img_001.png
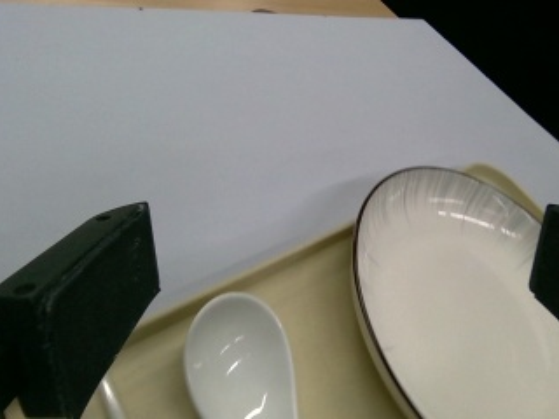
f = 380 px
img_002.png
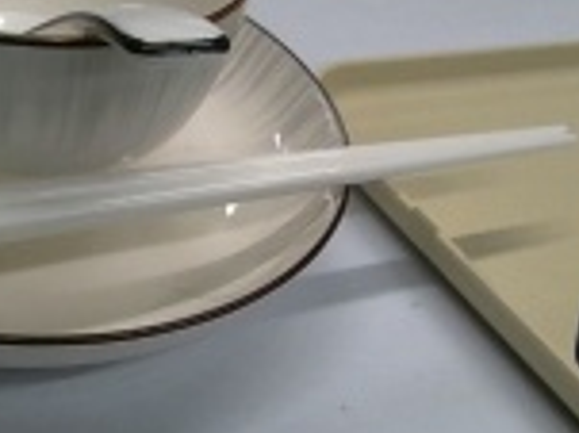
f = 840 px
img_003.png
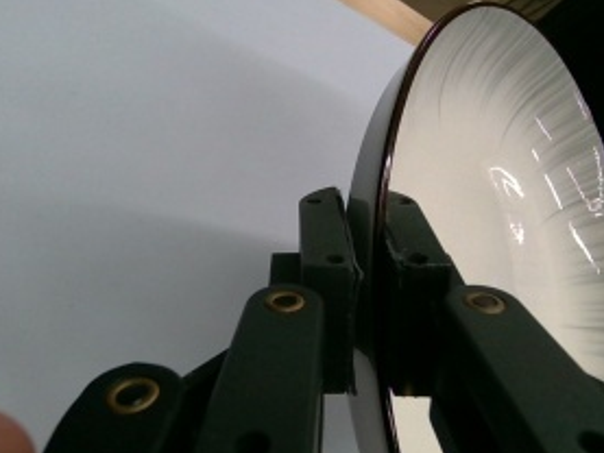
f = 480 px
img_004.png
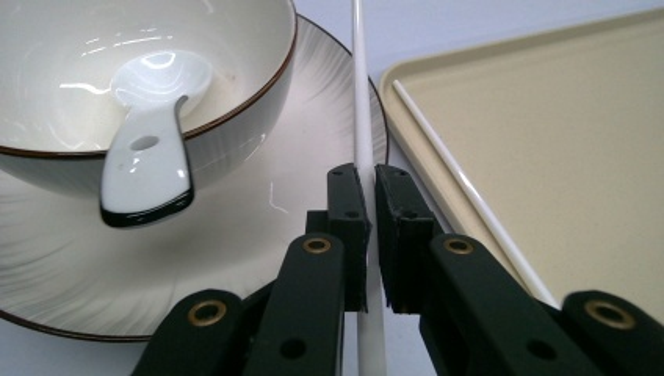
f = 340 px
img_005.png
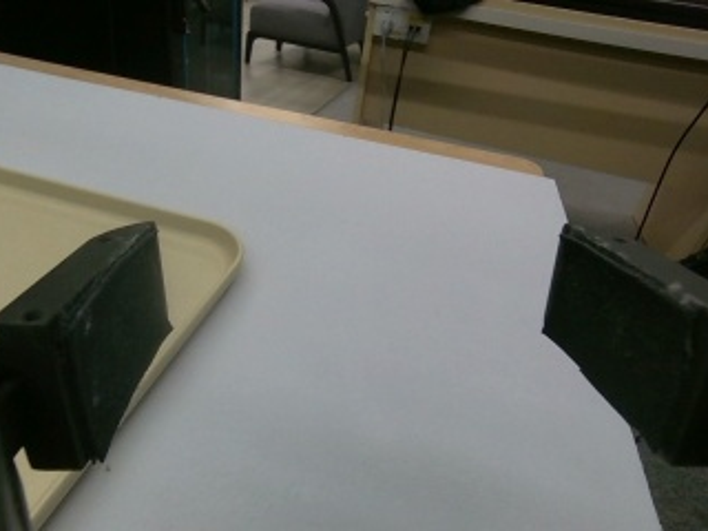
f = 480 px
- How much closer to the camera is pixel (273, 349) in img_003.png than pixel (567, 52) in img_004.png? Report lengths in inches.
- 7.9 in
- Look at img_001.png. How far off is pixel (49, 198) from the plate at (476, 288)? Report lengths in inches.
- 9.6 in
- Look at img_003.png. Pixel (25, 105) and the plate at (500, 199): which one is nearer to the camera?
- Pixel (25, 105)
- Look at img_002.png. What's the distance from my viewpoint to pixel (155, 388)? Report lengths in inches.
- 7.3 in
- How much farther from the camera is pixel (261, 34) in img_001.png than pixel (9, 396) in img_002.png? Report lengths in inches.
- 6.2 in
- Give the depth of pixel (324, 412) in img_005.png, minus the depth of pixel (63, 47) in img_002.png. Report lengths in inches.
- 2.0 in
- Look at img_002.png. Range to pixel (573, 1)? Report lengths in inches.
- 18.2 in
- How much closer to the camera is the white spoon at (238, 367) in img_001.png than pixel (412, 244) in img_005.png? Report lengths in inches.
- 6.7 in
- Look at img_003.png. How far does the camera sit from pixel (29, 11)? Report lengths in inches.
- 7.4 in
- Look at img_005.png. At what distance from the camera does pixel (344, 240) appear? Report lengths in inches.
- 12.0 in
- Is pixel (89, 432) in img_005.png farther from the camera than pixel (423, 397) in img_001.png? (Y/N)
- N
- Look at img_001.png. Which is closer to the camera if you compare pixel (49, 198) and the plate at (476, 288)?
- Pixel (49, 198)
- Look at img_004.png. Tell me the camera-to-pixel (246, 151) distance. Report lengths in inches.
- 4.6 in
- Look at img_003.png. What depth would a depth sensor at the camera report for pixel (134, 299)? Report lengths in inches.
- 6.6 in
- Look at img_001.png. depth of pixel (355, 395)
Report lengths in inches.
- 6.6 in
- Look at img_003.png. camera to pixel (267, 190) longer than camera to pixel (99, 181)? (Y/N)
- Y
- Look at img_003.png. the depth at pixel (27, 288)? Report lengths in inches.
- 5.9 in
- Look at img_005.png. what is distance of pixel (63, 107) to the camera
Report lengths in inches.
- 17.1 in
